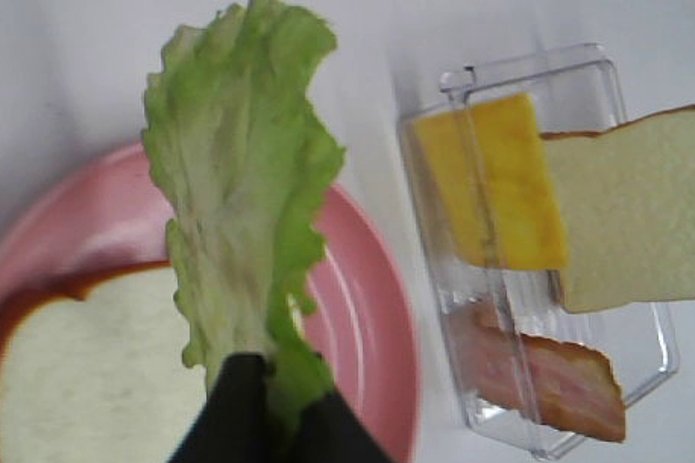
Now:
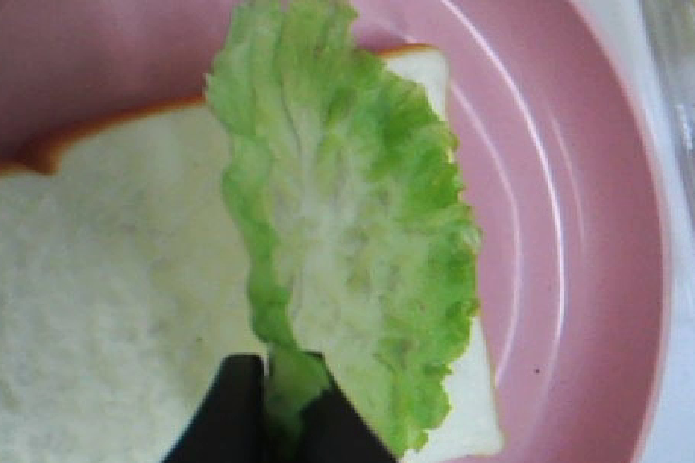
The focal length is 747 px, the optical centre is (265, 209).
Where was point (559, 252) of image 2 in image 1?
[361, 370]
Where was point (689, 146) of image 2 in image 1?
[445, 312]
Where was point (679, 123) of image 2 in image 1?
[439, 298]
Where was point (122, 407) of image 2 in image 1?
[104, 438]
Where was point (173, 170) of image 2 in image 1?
[145, 303]
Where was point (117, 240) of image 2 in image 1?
[112, 340]
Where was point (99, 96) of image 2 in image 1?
[102, 258]
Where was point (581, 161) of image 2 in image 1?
[374, 315]
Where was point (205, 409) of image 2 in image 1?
on the gripper
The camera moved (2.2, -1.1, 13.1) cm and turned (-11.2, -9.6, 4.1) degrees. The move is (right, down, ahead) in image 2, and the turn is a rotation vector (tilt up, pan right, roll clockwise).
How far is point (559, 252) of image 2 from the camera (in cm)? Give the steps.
In image 1: (361, 370)
Lens distortion: small
With the camera's turn undone = (361, 370) rotated by (11.2, 9.6, -4.1) degrees = (495, 213)
Shift in x = 495 - 559 = -64 px
Pixels from centre = 495 - 265 = 230 px
Depth = (focal length * move right - pixels from centre * move ahead) / shift = (747 * 2.2 - 230 * 13.1) / (-64) = (1643.4 - 3013) / (-64) = -1369.6 / (-64) = 21.4 cm
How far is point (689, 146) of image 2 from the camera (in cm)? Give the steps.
In image 1: (445, 312)
Lens distortion: small
With the camera's turn undone = (445, 312) rotated by (11.2, 9.6, -4.1) degrees = (585, 148)
Shift in x = 585 - 689 = -104 px
Pixels from centre = 585 - 265 = 320 px
Depth = (focal length * move right - pixels from centre * move ahead) / shift = (747 * 2.2 - 320 * 13.1) / (-104) = (1643.4 - 4192) / (-104) = -2548.6 / (-104) = 24.5 cm
